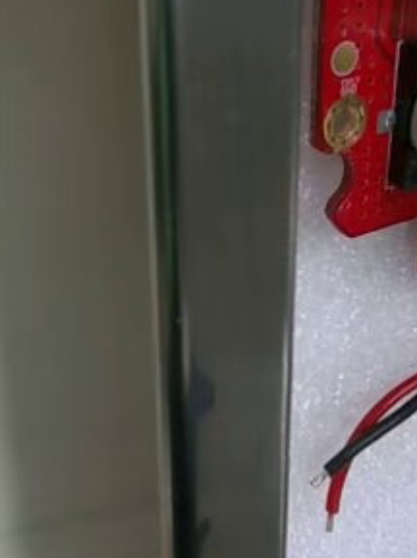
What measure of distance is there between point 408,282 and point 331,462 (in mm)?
43

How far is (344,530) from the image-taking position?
0.571 feet

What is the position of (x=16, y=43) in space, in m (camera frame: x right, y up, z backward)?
(-0.027, 0.033, -0.111)

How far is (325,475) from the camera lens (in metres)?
0.166

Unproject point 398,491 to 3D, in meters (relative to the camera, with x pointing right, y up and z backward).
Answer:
(0.045, -0.050, -0.176)

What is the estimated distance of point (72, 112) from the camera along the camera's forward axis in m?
0.117

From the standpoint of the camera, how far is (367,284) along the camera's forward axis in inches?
6.03

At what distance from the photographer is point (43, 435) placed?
0.438 ft

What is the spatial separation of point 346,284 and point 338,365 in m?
0.018

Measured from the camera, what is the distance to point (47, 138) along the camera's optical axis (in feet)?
0.384

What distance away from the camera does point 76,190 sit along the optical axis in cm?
12.1

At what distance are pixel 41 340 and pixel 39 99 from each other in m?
0.039

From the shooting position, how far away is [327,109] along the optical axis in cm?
12.9

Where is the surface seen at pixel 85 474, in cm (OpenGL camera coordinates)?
(-2.3, -3.6, -13.9)

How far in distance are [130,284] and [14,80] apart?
3.7 cm

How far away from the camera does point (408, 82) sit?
0.436ft
